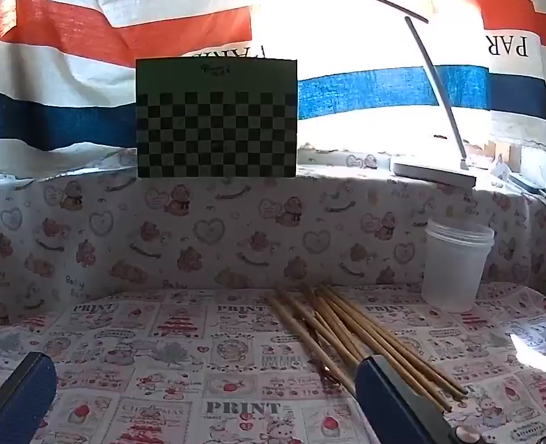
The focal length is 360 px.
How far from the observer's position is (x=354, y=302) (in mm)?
425

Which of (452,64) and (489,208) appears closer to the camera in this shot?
(452,64)

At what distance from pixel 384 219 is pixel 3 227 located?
503 millimetres

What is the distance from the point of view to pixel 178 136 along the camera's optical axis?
361mm

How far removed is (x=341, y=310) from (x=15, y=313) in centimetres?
42.7

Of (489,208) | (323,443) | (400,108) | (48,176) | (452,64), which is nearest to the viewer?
(323,443)

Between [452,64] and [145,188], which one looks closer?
[145,188]

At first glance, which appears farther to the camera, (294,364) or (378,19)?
(378,19)

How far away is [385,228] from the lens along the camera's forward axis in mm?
454

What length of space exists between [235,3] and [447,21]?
308mm

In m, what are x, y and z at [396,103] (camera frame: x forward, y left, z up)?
(0.532, -0.206, 0.191)

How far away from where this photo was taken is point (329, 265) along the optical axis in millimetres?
454

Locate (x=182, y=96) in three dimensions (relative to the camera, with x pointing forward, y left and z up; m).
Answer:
(0.350, 0.090, 0.134)

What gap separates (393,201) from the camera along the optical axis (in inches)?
17.63

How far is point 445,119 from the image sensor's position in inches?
18.27

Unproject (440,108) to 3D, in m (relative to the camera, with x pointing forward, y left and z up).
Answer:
(0.471, -0.256, 0.169)

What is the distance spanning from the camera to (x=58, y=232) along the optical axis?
1.249 feet

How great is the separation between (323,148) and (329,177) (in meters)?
0.122

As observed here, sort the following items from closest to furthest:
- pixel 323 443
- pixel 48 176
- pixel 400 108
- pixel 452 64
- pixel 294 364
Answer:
1. pixel 323 443
2. pixel 294 364
3. pixel 48 176
4. pixel 452 64
5. pixel 400 108

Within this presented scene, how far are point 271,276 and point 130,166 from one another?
228 mm

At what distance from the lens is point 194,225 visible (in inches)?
16.07

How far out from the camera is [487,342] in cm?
32.9

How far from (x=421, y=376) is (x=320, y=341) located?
0.347 feet
